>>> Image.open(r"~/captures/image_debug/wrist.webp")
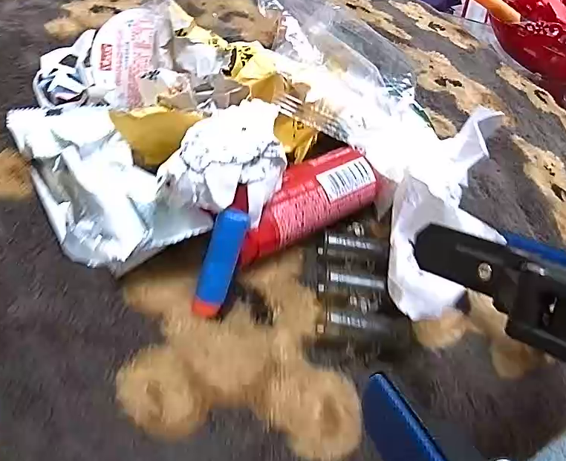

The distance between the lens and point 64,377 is 14.9 centimeters.
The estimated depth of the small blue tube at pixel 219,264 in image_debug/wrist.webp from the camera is 17.7 centimeters.
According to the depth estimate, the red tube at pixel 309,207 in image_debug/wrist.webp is 20.8 centimeters from the camera.
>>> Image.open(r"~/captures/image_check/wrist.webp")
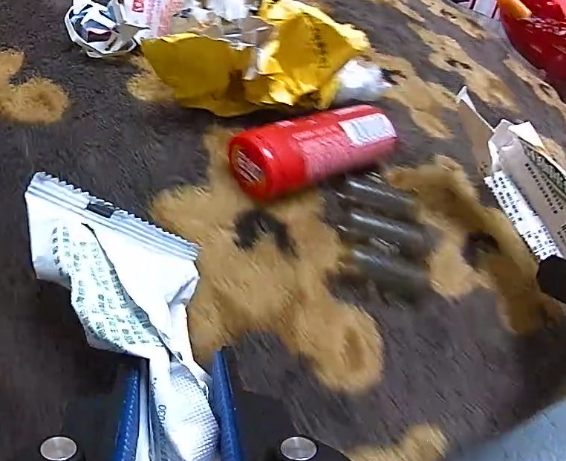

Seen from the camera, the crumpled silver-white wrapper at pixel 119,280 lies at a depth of 11.4 centimeters.
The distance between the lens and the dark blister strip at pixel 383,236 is 22.2 centimeters.
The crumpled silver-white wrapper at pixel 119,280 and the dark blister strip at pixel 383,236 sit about 14.3 centimeters from each other.
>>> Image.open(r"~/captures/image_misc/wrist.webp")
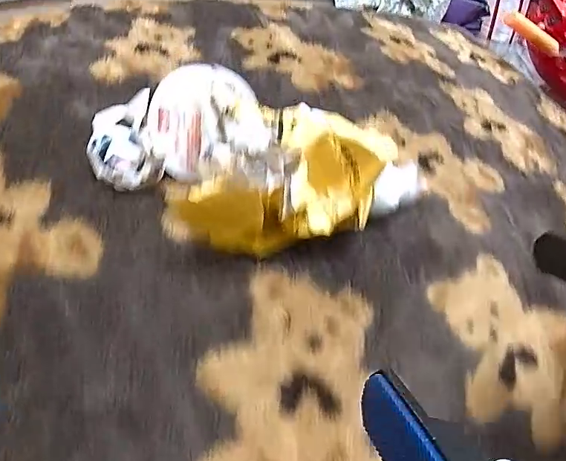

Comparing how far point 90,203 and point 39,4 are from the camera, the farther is point 39,4.
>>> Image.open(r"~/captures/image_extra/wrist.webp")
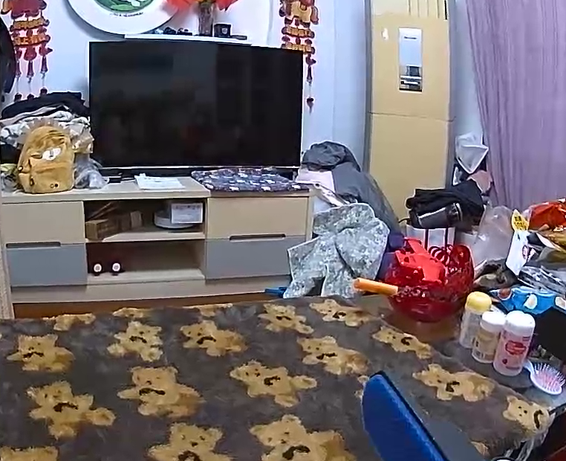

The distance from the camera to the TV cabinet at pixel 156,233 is 188.7 centimeters.
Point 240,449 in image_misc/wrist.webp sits 17.2 centimeters from the camera.
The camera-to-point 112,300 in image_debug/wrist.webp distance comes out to 17.7 centimeters.
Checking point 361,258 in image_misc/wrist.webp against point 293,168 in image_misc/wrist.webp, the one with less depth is point 293,168 in image_misc/wrist.webp.
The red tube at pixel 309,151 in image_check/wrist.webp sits 20.4 centimeters from the camera.
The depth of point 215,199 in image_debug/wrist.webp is 17.0 centimeters.
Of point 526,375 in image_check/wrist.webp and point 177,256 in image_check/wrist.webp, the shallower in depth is point 177,256 in image_check/wrist.webp.
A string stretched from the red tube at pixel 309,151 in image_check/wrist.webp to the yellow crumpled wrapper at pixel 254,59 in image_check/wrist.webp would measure 5.3 centimeters.
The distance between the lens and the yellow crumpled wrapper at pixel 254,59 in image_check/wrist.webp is 21.0 centimeters.
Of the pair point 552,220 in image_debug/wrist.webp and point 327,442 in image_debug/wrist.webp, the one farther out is point 552,220 in image_debug/wrist.webp.
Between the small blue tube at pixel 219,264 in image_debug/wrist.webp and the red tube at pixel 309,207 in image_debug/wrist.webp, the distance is 5.4 centimeters.
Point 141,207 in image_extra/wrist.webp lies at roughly 196.5 centimeters from the camera.
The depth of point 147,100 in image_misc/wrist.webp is 24.5 centimeters.
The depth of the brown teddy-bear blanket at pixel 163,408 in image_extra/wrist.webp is 57.1 centimeters.
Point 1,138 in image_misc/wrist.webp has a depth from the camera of 25.9 centimeters.
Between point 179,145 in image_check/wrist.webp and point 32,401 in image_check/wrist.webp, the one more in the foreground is point 32,401 in image_check/wrist.webp.
